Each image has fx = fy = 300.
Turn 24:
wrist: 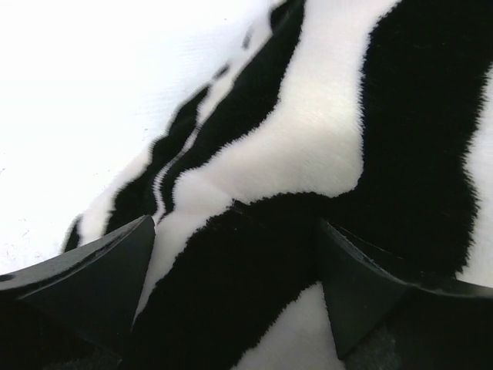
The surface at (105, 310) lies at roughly 9.8 cm from the camera.
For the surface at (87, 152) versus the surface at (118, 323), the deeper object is the surface at (87, 152).
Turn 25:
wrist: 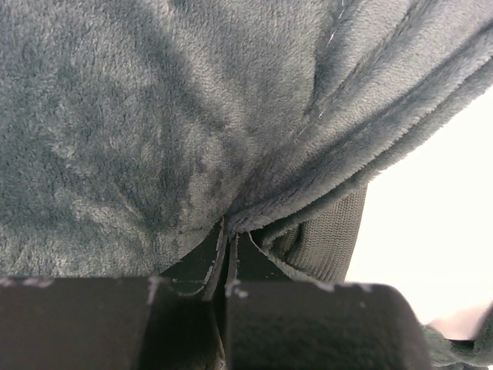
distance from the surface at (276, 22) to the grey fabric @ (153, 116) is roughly 5.5 cm
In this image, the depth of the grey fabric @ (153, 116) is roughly 10.9 cm.
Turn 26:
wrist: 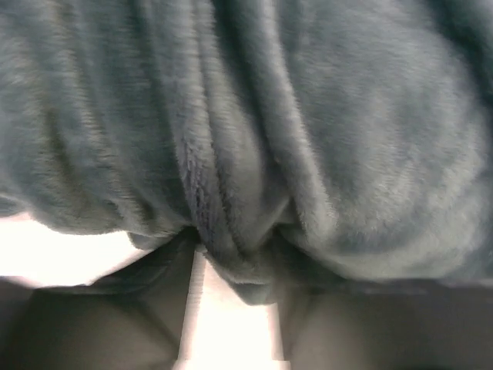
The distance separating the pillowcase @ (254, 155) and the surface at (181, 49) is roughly 3.7 cm.
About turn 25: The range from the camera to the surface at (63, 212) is 11.3 cm.
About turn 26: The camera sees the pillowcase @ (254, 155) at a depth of 9.6 cm.
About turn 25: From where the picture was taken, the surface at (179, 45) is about 10.1 cm away.
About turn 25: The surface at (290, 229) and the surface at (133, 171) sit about 7.2 cm from each other.
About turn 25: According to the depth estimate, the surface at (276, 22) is 10.6 cm from the camera.
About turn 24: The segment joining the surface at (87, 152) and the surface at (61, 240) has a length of 8.0 cm.
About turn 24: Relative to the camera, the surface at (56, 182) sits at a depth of 26.1 cm.
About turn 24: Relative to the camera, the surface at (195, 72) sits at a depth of 27.9 cm.
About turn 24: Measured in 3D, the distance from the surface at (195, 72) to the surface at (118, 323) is 23.1 cm.
